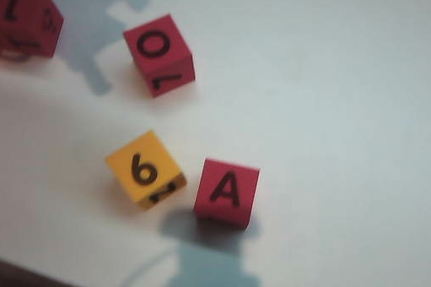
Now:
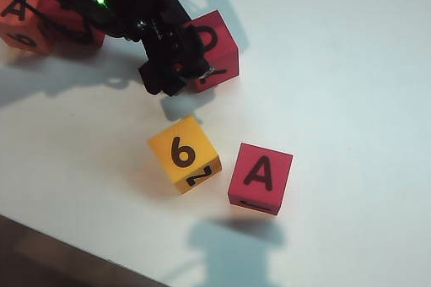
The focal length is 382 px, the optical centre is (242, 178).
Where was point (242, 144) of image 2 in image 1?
[207, 160]
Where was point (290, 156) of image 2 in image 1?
[257, 171]
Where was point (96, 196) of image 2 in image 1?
[53, 217]
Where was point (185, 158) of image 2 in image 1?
[147, 176]
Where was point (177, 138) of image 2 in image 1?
[137, 156]
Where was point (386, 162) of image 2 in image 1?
[352, 169]
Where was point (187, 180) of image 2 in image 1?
[150, 197]
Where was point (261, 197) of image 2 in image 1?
[228, 214]
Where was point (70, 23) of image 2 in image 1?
[16, 33]
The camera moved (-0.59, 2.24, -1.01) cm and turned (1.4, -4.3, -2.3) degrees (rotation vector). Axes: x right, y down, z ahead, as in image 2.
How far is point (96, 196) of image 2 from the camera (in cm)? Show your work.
Same point in image 1: (53, 217)
Lens distortion: small
With the camera's turn undone = (53, 217) rotated by (-1.4, 4.3, 2.3) degrees = (86, 218)
Disparity in y = 218 - 196 = 22 px
Pixels from centre = 218 - 178 = 40 px
Depth = (focal length * move down - pixels from centre * move ahead) / disparity = (382 * 2.24 - 40 * (-1.01)) / 22 = (855.68 - (-40.4)) / 22 = 896.08 / 22 = 40.7 cm
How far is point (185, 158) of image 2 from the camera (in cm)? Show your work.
Same point in image 1: (147, 176)
Lens distortion: small
With the camera's turn undone = (147, 176) rotated by (-1.4, 4.3, 2.3) degrees = (177, 182)
Disparity in y = 182 - 158 = 24 px
Pixels from centre = 182 - 178 = 4 px
Depth = (focal length * move down - pixels from centre * move ahead) / disparity = (382 * 2.24 - 4 * (-1.01)) / 24 = (855.68 - (-4.04)) / 24 = 859.72 / 24 = 35.8 cm
